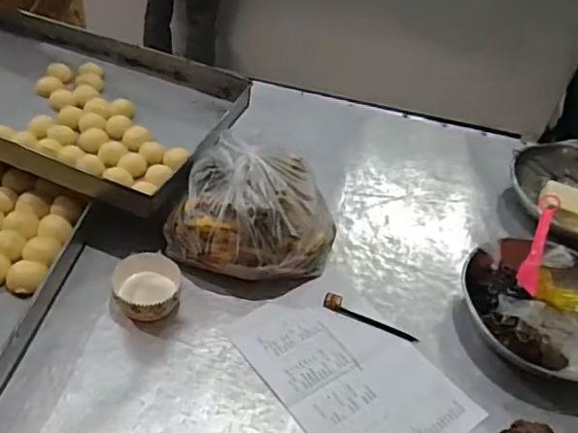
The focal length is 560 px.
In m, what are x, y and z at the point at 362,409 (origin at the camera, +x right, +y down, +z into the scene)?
(0.092, 0.242, 0.701)

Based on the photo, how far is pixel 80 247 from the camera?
32.36 inches

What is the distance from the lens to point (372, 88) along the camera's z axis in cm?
259.1

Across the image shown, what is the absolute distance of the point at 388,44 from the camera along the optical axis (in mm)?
2505

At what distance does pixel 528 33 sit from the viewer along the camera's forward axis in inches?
91.08

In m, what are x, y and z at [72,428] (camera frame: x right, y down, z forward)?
(-0.254, 0.248, 0.630)

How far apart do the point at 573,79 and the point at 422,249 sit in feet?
5.84

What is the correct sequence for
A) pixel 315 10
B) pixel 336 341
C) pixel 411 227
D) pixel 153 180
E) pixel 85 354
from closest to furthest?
1. pixel 85 354
2. pixel 336 341
3. pixel 153 180
4. pixel 411 227
5. pixel 315 10

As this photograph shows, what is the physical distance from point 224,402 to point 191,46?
6.141 ft

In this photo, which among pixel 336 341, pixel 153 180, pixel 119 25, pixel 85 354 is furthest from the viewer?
pixel 119 25

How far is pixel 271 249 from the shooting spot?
0.78 metres

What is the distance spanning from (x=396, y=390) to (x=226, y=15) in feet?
6.25

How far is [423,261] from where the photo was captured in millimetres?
907

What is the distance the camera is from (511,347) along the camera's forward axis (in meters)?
0.75

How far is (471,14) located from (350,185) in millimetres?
1667

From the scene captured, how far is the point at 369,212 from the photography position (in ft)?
3.20

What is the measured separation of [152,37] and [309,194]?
168.5cm

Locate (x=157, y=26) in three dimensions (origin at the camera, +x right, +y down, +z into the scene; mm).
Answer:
(-517, -741, 2233)

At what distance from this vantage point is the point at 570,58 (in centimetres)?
229.3

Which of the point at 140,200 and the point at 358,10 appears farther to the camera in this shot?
the point at 358,10

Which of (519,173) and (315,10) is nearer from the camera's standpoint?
(519,173)

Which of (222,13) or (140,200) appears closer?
(140,200)

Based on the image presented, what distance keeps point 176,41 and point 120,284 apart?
1.72 metres
